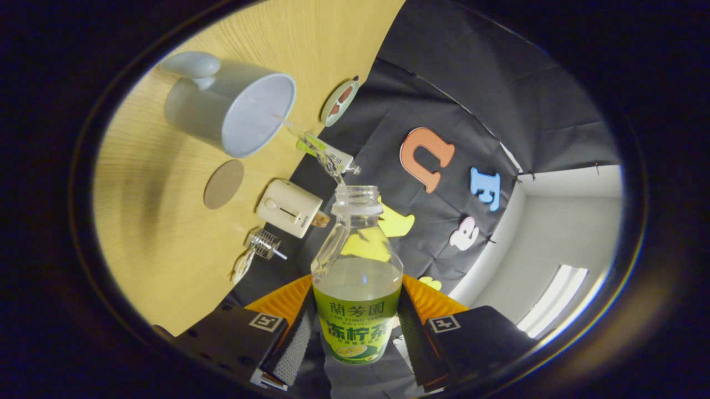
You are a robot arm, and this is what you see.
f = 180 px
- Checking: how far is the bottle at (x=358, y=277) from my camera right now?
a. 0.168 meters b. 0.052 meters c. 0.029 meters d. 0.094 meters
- d
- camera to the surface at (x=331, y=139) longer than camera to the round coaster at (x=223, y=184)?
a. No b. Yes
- b
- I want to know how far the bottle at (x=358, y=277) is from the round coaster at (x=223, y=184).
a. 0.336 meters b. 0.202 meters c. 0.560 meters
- a
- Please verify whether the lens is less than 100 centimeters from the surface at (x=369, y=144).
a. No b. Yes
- b
